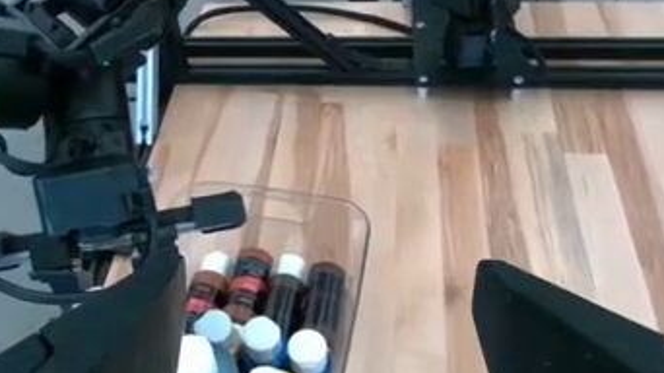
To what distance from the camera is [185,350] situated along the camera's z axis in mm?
367

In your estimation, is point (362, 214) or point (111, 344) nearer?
point (111, 344)

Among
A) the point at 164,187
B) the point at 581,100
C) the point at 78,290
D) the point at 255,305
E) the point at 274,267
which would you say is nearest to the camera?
the point at 78,290

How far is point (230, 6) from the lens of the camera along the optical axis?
88.4 centimetres

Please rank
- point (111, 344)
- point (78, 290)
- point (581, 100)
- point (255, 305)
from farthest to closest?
point (581, 100) → point (255, 305) → point (78, 290) → point (111, 344)

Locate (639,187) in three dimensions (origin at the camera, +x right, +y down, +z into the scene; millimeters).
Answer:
(305, 1, 661)

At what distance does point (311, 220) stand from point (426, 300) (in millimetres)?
139

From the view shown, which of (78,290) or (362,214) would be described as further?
(362,214)

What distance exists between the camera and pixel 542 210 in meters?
0.644

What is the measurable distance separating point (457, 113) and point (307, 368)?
39.9cm

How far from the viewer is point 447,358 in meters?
0.542

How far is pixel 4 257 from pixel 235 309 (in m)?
0.215

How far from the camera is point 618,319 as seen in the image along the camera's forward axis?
0.086 metres

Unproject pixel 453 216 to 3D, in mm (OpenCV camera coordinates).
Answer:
(118, 29, 640)

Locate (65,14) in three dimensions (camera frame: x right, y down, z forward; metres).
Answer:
(-0.170, -0.109, 0.384)

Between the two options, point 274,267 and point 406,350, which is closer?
point 406,350

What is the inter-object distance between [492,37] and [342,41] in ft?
0.600

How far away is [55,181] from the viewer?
0.333 m

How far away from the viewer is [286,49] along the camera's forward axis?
802 mm

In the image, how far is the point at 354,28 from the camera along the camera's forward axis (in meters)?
0.845

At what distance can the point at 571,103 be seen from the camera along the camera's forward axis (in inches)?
29.27

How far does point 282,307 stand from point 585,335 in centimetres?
46.9

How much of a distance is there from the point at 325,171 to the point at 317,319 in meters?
0.201
